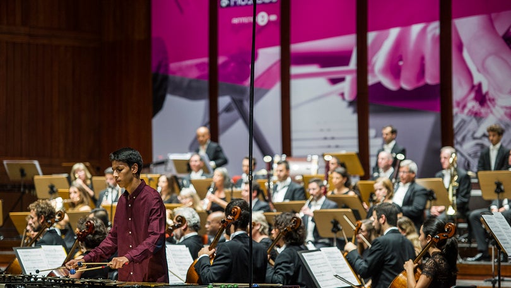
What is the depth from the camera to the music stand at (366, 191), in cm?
1665.7
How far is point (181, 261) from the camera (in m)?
11.477
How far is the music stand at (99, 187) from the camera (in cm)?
1945.1
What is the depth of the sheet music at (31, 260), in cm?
1087.1
